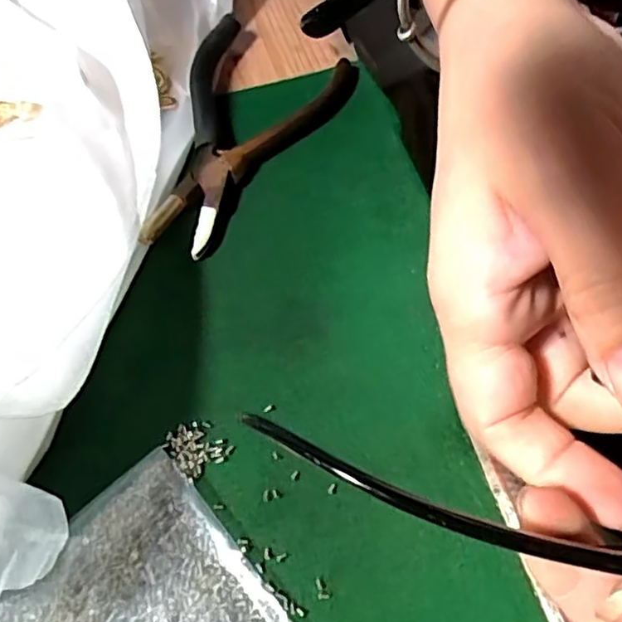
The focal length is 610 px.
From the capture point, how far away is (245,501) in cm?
22.1

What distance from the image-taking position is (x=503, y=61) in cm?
13.0

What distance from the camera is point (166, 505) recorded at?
219 mm

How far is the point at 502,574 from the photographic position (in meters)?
0.202

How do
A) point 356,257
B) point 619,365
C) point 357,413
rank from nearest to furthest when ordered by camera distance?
point 619,365, point 357,413, point 356,257

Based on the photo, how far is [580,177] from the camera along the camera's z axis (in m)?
0.120

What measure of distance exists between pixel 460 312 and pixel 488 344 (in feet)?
0.034

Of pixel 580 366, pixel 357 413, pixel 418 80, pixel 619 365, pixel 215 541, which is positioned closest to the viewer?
pixel 619 365

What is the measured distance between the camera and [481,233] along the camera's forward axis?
0.137 m

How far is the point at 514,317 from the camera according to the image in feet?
0.473

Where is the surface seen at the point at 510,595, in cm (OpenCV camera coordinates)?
(6.4, 9.1, 19.9)

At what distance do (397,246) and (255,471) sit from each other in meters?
0.114

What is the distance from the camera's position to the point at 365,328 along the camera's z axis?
9.97 inches

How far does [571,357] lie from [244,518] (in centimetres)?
12.4

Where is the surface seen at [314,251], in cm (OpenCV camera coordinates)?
(0.2, -2.7, 27.7)

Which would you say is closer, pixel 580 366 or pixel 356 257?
pixel 580 366

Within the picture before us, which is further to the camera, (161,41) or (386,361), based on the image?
(161,41)

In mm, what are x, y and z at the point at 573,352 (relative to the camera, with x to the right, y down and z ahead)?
(70, 11, 163)

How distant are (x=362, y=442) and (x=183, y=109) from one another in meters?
0.197

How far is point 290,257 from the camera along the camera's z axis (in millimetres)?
276

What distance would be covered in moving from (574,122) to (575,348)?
0.216 feet

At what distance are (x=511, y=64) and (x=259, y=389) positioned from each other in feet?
0.508
